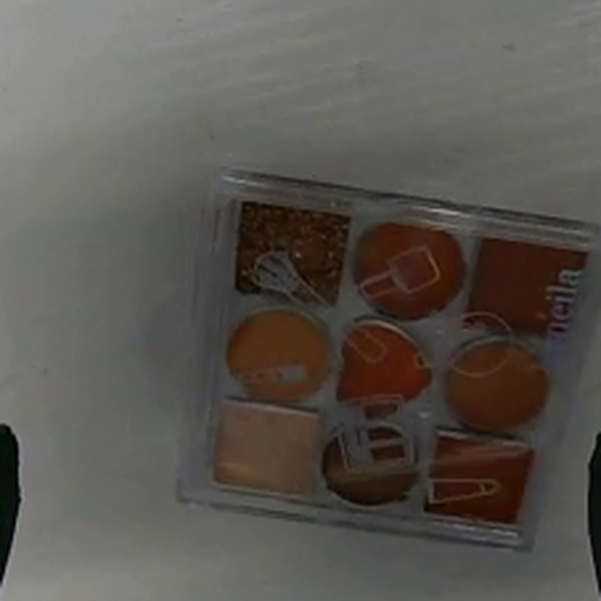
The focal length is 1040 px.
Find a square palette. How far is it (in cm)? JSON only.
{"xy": [393, 340], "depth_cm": 18.7}
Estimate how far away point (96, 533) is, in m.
0.219
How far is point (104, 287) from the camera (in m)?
0.193
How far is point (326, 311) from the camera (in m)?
0.187
